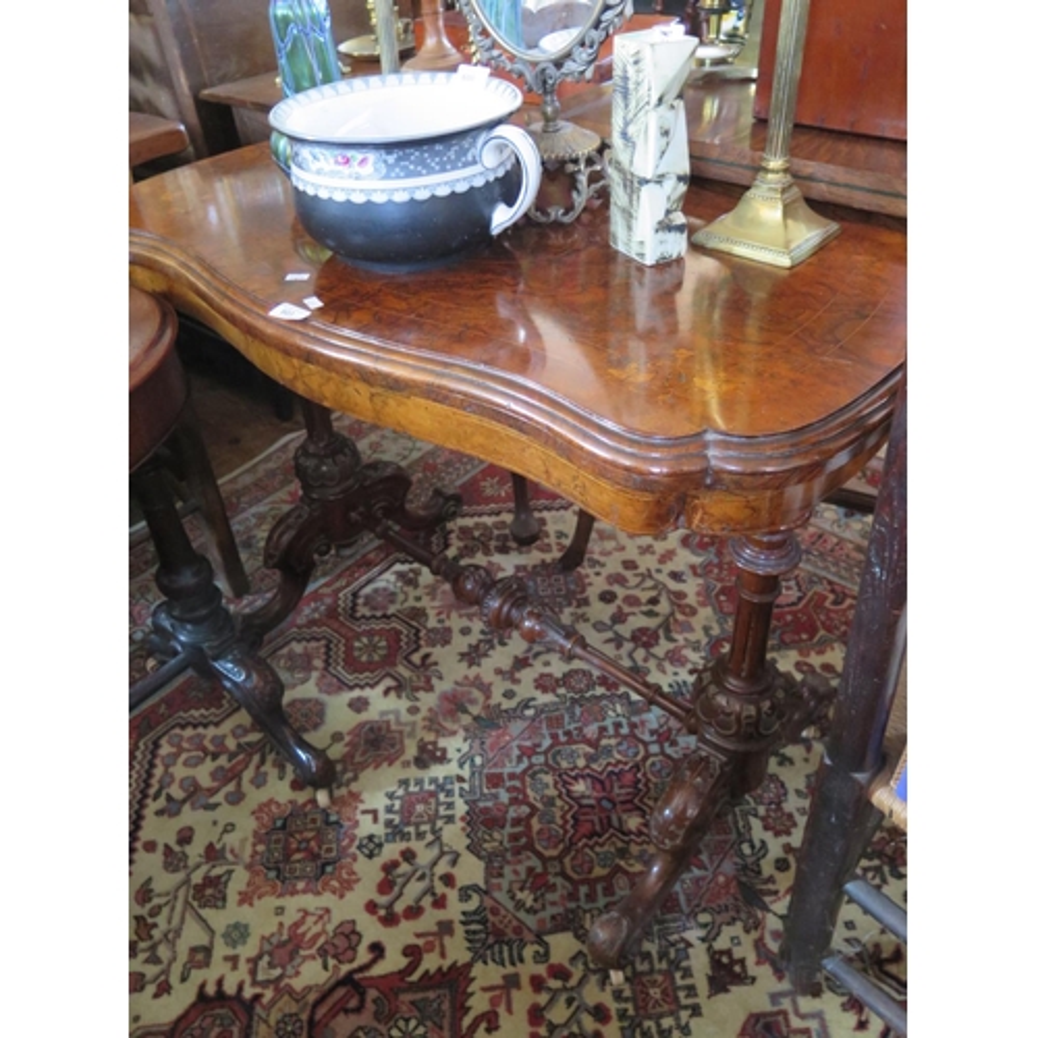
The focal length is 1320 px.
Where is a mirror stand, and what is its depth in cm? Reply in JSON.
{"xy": [565, 162], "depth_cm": 142.2}
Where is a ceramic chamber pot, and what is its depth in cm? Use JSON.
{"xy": [407, 165], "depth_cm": 123.7}
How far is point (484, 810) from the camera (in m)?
1.775
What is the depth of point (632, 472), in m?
1.103
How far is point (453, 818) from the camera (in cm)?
176.6
